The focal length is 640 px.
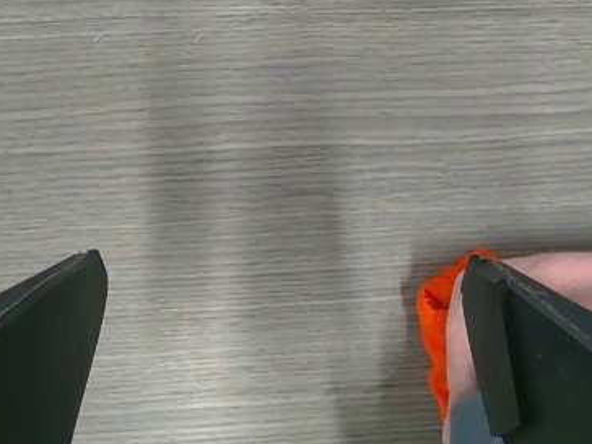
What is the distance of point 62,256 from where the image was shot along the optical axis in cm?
25.5

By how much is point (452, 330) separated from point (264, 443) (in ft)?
0.306

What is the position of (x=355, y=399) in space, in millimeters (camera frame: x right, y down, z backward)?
(24, 73, -265)

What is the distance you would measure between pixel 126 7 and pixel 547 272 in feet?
0.628

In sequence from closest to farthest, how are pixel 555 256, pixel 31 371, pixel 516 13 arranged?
pixel 31 371
pixel 555 256
pixel 516 13

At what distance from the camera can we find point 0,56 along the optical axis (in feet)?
0.814

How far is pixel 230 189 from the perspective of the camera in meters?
0.257

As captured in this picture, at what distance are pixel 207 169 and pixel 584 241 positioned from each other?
0.160 m

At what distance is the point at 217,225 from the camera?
0.258m

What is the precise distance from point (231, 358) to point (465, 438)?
98 millimetres

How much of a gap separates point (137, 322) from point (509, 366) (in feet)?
0.557

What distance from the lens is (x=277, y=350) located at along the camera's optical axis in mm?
262

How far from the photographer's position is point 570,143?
0.263 meters

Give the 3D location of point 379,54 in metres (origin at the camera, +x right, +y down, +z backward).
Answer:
(0.034, -0.068, -0.256)

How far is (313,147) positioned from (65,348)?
0.498 ft

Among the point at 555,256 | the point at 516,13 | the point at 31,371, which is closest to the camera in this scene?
the point at 31,371

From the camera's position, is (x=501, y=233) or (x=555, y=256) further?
(x=501, y=233)

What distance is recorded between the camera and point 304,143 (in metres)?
0.257

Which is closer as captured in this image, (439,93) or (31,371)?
(31,371)

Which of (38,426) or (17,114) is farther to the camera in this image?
(17,114)

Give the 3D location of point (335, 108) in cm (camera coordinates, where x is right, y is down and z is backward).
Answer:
(1.6, -4.6, -25.7)

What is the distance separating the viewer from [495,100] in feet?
0.854

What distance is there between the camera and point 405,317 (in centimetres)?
26.4
